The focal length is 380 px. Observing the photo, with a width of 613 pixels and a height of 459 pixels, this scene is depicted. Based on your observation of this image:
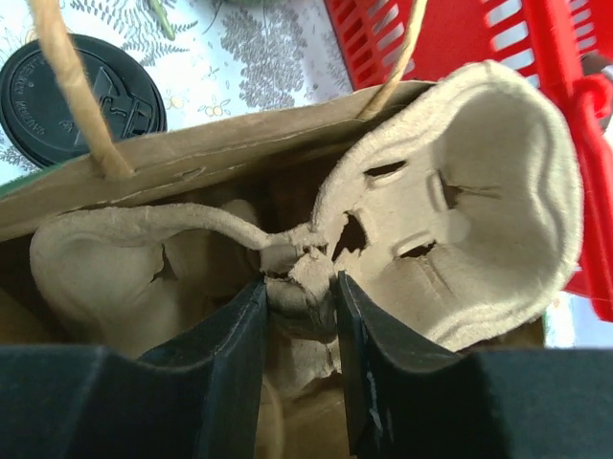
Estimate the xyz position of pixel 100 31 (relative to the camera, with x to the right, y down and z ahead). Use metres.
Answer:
(-0.171, -0.168, 0.308)

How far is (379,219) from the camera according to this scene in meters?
0.170

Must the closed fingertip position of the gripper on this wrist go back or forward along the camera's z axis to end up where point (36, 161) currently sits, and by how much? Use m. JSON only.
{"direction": "forward", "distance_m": 0.058}

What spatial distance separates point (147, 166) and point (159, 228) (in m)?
0.038

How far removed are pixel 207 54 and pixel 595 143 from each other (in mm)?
310

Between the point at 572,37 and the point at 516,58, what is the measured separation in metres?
0.032

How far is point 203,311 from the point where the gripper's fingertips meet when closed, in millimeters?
62

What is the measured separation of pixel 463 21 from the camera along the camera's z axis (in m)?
0.253

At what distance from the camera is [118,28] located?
314 millimetres

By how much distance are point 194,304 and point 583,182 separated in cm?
22.4

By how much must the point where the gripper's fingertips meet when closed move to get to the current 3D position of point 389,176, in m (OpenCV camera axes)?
(0.036, -0.043, 0.007)

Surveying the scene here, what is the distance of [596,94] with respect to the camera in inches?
7.62

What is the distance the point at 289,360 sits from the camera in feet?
0.468

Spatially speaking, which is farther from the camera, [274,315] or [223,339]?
[274,315]

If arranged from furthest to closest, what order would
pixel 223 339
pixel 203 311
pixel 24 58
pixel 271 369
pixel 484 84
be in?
pixel 24 58 > pixel 203 311 > pixel 271 369 > pixel 484 84 > pixel 223 339

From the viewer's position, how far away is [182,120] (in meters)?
0.338

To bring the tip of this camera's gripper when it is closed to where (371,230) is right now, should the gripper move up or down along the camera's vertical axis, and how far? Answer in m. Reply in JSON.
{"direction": "up", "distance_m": 0.020}

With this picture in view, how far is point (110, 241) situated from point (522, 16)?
0.243m

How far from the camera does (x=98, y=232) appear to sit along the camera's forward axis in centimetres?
12.7

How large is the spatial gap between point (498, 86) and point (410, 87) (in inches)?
1.26

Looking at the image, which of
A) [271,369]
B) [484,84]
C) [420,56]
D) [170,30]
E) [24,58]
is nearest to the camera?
[484,84]

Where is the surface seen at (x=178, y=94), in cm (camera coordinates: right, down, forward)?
(-11.5, -12.5, 33.6)

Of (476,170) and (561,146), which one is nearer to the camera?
(561,146)

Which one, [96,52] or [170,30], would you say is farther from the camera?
[170,30]

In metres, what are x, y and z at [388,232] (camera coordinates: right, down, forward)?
(0.037, 0.000, 0.173)

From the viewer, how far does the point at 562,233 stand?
0.457ft

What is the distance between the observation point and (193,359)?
69 millimetres
